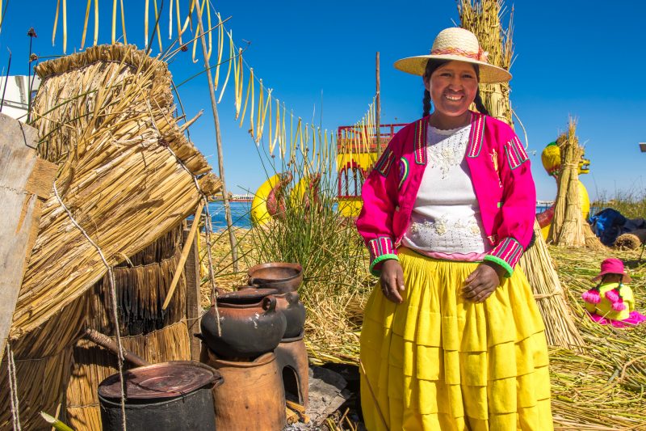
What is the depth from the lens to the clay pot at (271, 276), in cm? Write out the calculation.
Edge pixels: (248, 277), (302, 277)
Actual size across the view ≈ 33.8 cm
Size in the image = 302 - 248 = 54 px
Focal length ≈ 500 px
Distance from the camera = focal length · actual size / size in the image = 500 · 33.8 / 54 = 313.0 cm
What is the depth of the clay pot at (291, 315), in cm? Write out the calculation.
Edge pixels: (288, 292), (297, 337)
Actual size across the view ≈ 24.8 cm
Size in the image = √((297 - 288)² + (337 - 292)²) = 46 px
Distance from the camera = focal length · actual size / size in the image = 500 · 24.8 / 46 = 269.6 cm
